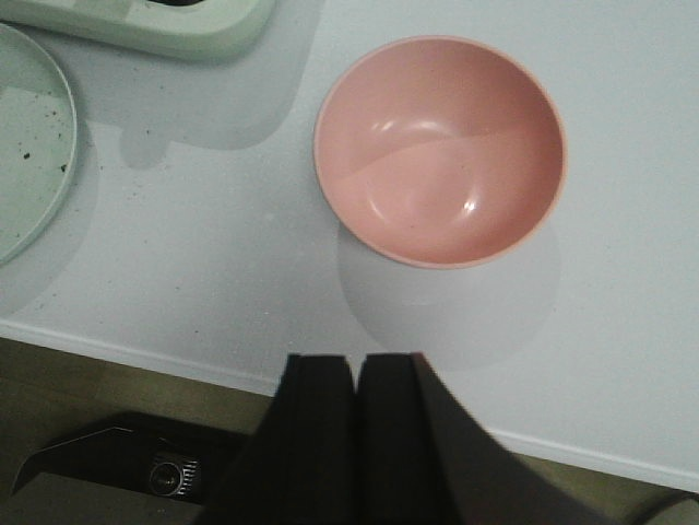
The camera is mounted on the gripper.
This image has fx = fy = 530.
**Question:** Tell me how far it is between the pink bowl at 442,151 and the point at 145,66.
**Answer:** 20.8 centimetres

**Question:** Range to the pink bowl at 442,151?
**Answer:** 33.3 centimetres

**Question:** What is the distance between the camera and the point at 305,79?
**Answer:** 36.3 centimetres

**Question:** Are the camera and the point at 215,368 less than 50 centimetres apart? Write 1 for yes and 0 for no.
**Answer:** 1

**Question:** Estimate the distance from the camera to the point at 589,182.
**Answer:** 34.3 centimetres

